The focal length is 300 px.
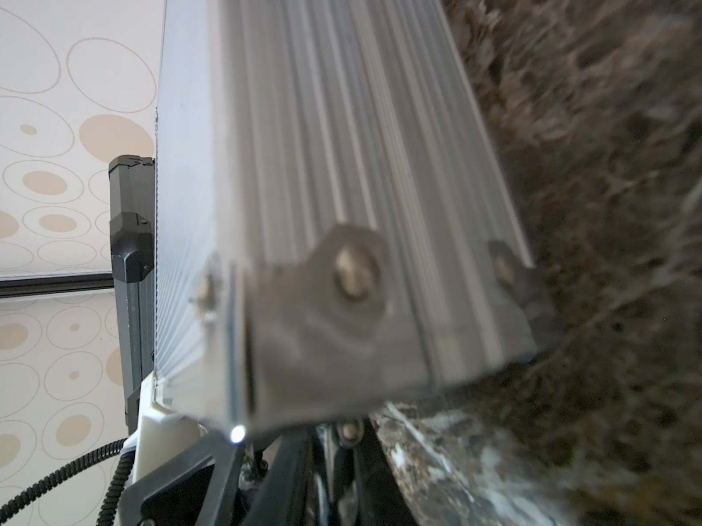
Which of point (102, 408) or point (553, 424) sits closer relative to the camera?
point (553, 424)

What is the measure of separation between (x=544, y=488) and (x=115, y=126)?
0.641m

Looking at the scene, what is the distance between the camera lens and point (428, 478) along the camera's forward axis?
0.364 feet

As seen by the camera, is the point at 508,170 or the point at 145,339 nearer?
the point at 508,170

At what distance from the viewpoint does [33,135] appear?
0.419 m

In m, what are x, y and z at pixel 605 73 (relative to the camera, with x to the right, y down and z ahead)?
(0.055, -0.039, 0.068)

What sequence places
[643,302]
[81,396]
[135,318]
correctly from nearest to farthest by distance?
1. [643,302]
2. [135,318]
3. [81,396]

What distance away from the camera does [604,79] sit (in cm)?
6.8

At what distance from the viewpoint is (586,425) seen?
0.243ft

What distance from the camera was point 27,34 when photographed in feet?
1.083

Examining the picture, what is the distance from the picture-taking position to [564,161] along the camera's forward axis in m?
0.075

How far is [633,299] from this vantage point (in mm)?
67

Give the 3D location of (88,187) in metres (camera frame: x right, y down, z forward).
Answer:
(-0.508, -0.136, 0.530)

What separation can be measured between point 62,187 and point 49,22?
0.283 metres

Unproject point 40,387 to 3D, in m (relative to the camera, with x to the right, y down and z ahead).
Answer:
(-0.694, 0.259, 0.605)

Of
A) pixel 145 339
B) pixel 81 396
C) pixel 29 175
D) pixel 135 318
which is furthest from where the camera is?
pixel 81 396

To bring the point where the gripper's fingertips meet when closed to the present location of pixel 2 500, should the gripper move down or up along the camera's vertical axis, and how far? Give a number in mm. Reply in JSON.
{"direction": "down", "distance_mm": 371}

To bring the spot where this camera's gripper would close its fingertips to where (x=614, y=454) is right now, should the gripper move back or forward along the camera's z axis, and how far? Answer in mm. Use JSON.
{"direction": "back", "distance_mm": 25}

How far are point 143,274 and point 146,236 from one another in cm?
3.7

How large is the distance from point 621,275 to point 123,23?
0.545 meters

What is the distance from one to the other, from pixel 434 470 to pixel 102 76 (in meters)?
0.581

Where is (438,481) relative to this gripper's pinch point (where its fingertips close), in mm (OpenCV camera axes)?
(37, 23, 13)

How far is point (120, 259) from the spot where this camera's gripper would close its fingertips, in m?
0.283

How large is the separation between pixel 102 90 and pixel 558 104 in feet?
1.895

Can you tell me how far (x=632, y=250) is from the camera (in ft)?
0.219

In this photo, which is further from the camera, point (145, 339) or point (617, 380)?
point (145, 339)

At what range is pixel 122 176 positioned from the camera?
0.337 m
